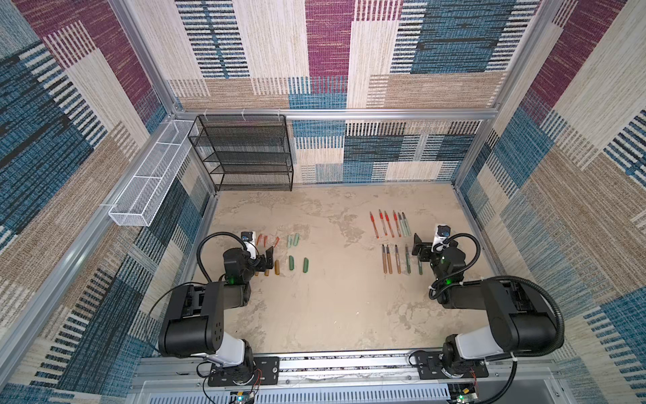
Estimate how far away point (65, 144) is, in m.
0.56
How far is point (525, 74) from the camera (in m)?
0.84
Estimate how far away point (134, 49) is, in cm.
76.6
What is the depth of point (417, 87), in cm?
90.6
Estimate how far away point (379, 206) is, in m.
1.16
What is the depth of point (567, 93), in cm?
68.7
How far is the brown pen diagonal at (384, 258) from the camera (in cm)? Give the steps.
Real span: about 11.4 cm
Opposite edges: (383, 244), (386, 273)
Span in the image = sqrt((386 - 383)^2 + (273 - 244)^2) = 29 px
Focal length: about 260 px
Distance from the camera = focal length * real span / span in the image = 260 * 11.4 / 29 = 102.2 cm
